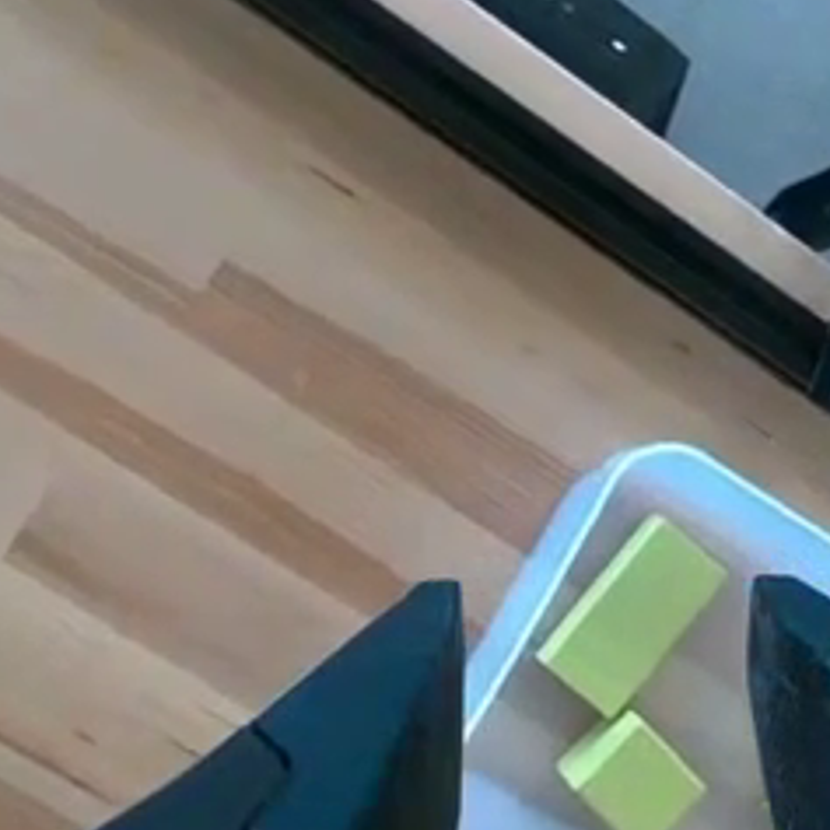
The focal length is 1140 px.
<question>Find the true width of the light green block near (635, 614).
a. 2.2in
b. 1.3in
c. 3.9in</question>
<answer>b.</answer>
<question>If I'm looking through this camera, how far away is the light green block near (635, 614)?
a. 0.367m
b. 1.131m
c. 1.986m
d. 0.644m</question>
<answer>a.</answer>
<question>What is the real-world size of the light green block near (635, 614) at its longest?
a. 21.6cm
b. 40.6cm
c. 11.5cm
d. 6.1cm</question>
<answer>d.</answer>
